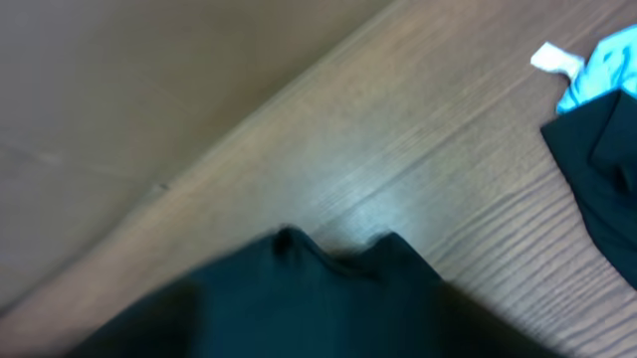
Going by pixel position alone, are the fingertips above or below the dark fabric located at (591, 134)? below
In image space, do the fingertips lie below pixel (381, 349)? no
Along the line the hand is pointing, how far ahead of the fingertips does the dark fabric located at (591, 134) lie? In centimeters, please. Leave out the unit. 22.6
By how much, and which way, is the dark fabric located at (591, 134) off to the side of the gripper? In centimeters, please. right: 26.3
